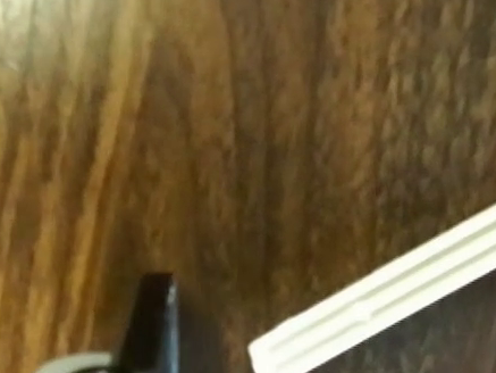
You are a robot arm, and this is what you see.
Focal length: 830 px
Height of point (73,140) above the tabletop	0 cm
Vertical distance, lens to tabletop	16 cm
